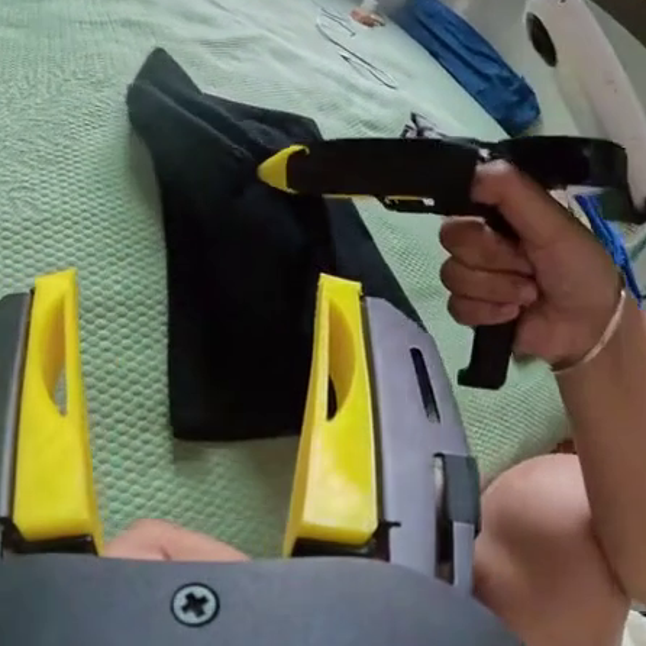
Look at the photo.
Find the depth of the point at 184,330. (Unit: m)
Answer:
Somewhere near 0.266 metres.
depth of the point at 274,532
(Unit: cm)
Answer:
The camera is 25.0 centimetres from the point at 274,532.
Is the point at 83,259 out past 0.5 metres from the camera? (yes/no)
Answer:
no
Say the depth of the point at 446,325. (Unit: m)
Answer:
I'd say 0.476 metres.
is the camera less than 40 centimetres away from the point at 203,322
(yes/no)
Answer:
yes
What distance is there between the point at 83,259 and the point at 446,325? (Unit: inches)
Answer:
I'd say 15.3 inches.
